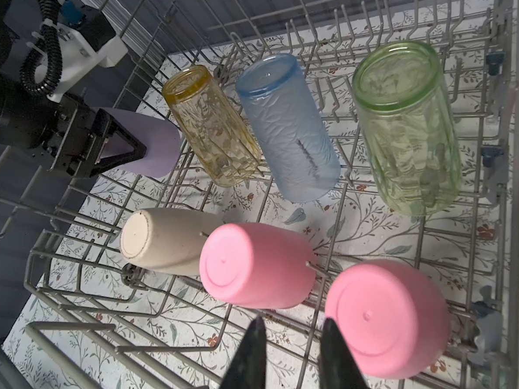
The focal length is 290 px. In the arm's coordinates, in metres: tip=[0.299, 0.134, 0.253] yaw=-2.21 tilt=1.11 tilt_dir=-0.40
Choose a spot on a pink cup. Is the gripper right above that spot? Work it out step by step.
Pink cup: at (384, 304)
Where the gripper would land: (368, 354)
Gap right in the image ≈ 0.014 m
Gap up in the image ≈ 0.023 m
Image right, in the arm's axes = (cos(yaw), sin(yaw)) = (cos(-2.21), sin(-2.21)) = (-0.597, -0.803)
Image up, in the arm's axes = (-sin(yaw), cos(yaw)) = (0.803, -0.597)
Move = gap right × image right + gap up × image up = 0.014 × (-0.597, -0.803) + 0.023 × (0.803, -0.597) = (0.010, -0.025) m
New position = tip + move = (0.299, 0.134) + (0.010, -0.025) = (0.309, 0.109) m
Distance to move = √(0.010² + (-0.025)²) = 0.027 m
Lined up (within 0.02 m)? 0.027 ≥ 0.02, so no
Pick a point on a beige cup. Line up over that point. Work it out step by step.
Beige cup: at (161, 242)
Where the gripper would land: (368, 354)
Gap right in the image ≈ -0.204 m
Gap up in the image ≈ 0.095 m
Image right, in the arm's axes = (cos(yaw), sin(yaw)) = (cos(-2.21), sin(-2.21)) = (-0.597, -0.803)
Image up, in the arm's axes = (-sin(yaw), cos(yaw)) = (0.803, -0.597)
Move = gap right × image right + gap up × image up = -0.204 × (-0.597, -0.803) + 0.095 × (0.803, -0.597) = (0.198, 0.107) m
New position = tip + move = (0.299, 0.134) + (0.198, 0.107) = (0.497, 0.241) m
Distance to move = √(0.198² + 0.107²) = 0.225 m
Lined up to begin with (within 0.02 m)? 0.225 ≥ 0.02, so no
